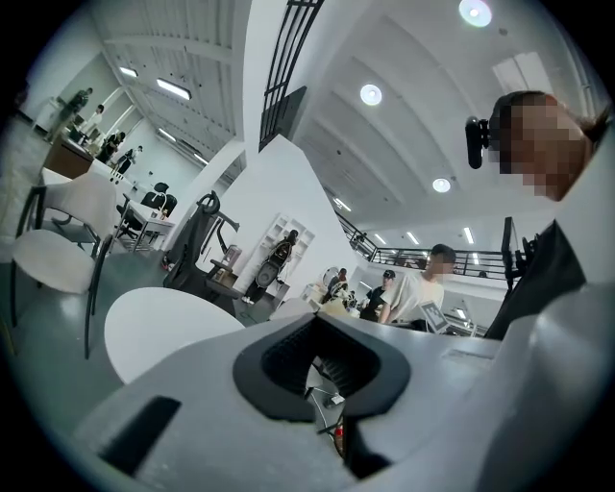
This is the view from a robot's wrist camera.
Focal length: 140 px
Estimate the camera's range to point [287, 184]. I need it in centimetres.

Roughly 282 cm from the viewpoint.

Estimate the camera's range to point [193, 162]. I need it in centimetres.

Roughly 320 cm from the viewpoint.

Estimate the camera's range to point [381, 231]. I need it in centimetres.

Roughly 601 cm from the viewpoint.

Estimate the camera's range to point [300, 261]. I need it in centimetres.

Roughly 290 cm from the viewpoint.

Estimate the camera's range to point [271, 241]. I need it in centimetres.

Roughly 261 cm from the viewpoint.

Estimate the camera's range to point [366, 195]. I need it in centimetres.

Roughly 499 cm from the viewpoint.

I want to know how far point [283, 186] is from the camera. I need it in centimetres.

Looks like 279 cm.

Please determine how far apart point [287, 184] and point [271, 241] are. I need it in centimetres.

I get 122 cm.

